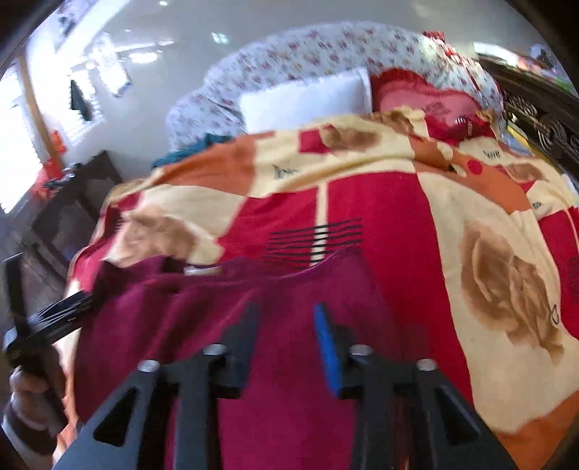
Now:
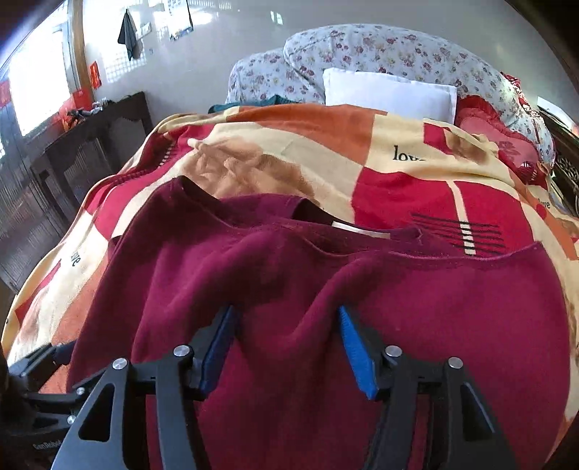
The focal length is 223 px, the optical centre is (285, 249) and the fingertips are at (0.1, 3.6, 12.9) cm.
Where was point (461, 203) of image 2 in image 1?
[325, 205]
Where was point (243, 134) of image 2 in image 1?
[156, 200]
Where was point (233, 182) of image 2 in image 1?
[148, 245]
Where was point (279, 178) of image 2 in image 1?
[171, 236]
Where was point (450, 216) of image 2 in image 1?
[311, 223]
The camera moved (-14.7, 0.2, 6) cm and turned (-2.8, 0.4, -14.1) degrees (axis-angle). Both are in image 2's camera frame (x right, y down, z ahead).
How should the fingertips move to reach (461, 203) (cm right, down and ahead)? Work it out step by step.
Same point in image 1: (325, 205)
Lens distortion: too large to triangulate
Estimated depth ≈ 19.5 cm
Right of the camera ≈ 20.6 cm
Down from the camera ≈ -5.5 cm
Offset = (right, down, depth) − fingertips = (20.6, -5.5, 19.5) − (0.1, 3.6, 12.9) = (20.5, -9.1, 6.6) cm
Between the fingers? no
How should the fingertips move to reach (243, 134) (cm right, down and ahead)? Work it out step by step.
Same point in image 1: (156, 200)
Lens distortion: too large to triangulate
Estimated depth ≈ 28.6 cm
Right of the camera ≈ -6.1 cm
Down from the camera ≈ -16.6 cm
Offset = (right, down, depth) − fingertips = (-6.1, -16.6, 28.6) − (0.1, 3.6, 12.9) = (-6.2, -20.2, 15.7) cm
Between the fingers? no
